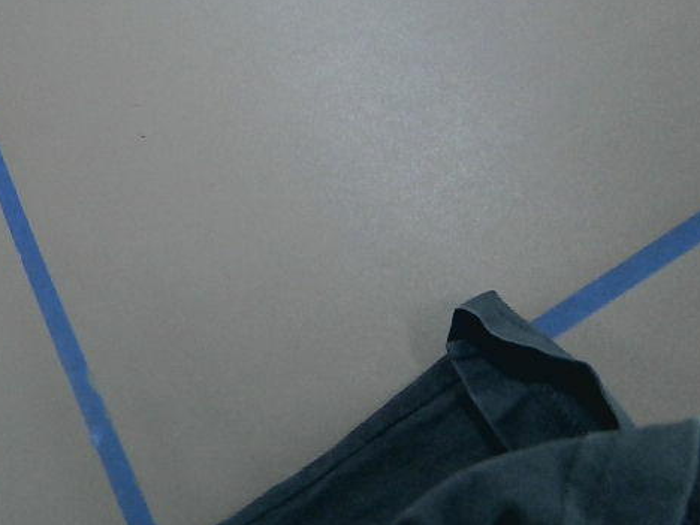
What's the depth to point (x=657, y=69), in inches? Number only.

11.8

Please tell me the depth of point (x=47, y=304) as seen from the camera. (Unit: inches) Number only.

12.2

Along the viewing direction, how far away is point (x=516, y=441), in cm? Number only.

24.8

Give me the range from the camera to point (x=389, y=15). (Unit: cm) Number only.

34.1

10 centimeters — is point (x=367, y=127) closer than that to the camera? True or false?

False

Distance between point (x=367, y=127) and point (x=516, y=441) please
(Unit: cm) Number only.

15.1

